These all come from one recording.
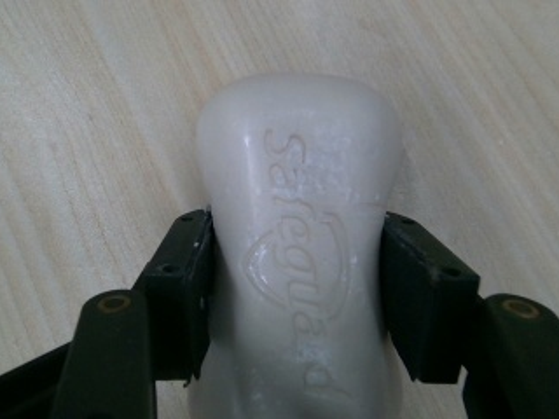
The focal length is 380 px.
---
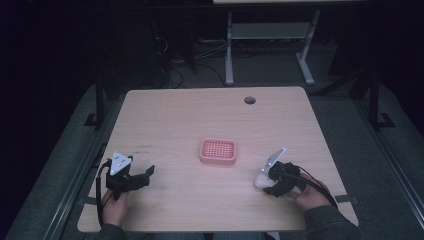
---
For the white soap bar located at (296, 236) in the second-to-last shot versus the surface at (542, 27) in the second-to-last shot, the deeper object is the surface at (542, 27) in the second-to-last shot.
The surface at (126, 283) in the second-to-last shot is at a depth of 11.0 centimetres.
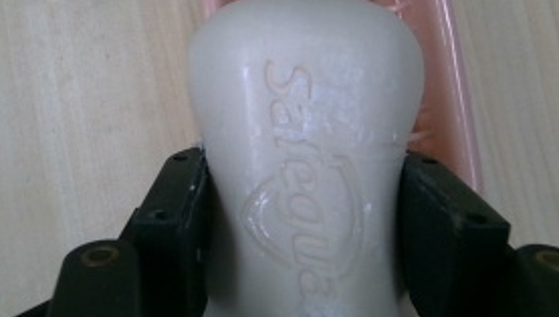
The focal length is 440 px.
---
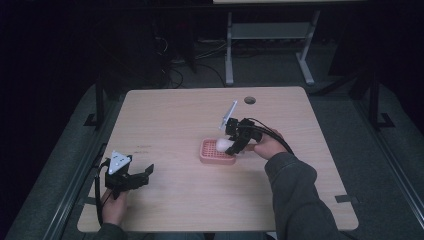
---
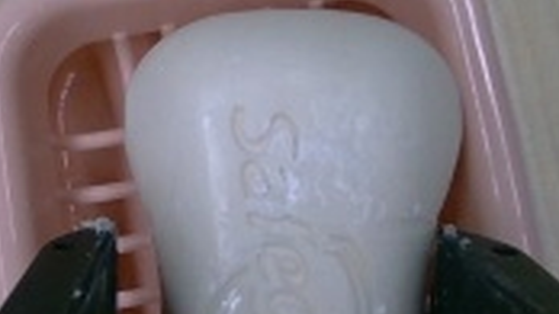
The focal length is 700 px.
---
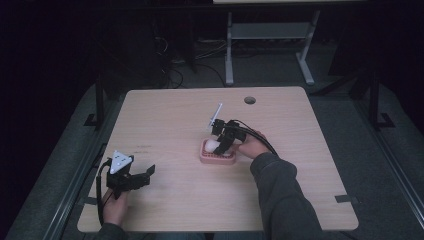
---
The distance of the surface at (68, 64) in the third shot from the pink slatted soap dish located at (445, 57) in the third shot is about 14.6 centimetres.
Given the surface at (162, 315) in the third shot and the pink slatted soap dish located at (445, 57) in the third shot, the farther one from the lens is the pink slatted soap dish located at (445, 57) in the third shot.
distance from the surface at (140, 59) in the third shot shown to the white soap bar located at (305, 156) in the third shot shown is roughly 13.0 centimetres
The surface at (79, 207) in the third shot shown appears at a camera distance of 17.4 centimetres.
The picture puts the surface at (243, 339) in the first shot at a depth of 7.2 centimetres.
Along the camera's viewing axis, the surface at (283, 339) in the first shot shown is 7.0 centimetres out.
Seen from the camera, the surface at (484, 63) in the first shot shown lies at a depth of 12.5 centimetres.
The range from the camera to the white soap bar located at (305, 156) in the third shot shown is 7.1 centimetres.
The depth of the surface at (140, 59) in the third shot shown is 17.8 centimetres.
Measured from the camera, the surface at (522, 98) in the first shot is 12.6 centimetres away.
